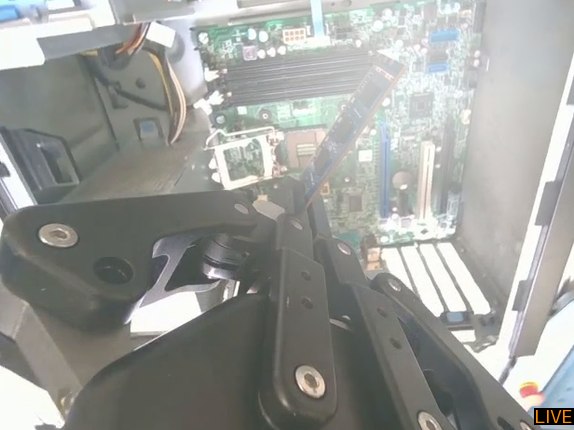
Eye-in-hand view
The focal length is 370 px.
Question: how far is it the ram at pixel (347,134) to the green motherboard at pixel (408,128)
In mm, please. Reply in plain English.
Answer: Measured point to point, the ram at pixel (347,134) and the green motherboard at pixel (408,128) are 242 millimeters apart.

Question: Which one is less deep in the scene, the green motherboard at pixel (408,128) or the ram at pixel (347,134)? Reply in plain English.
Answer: When the green motherboard at pixel (408,128) and the ram at pixel (347,134) are compared by distance to the camera, the closer is the ram.

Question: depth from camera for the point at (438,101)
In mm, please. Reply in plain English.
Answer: Looking through the camera, the point at (438,101) is about 341 millimeters away.

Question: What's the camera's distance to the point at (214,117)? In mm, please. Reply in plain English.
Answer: Measured from the camera, the point at (214,117) is 353 millimeters away.

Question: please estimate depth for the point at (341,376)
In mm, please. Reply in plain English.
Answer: The camera depth at the point at (341,376) is 74 millimeters.

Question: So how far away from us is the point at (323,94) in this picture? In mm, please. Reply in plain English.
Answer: The distance from the camera to the point at (323,94) is 334 millimeters.

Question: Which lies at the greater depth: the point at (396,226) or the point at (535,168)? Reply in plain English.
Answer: Depth comparison of the point at (396,226) and the point at (535,168): the farther is the point at (396,226).

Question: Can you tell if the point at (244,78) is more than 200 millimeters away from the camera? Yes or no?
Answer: yes

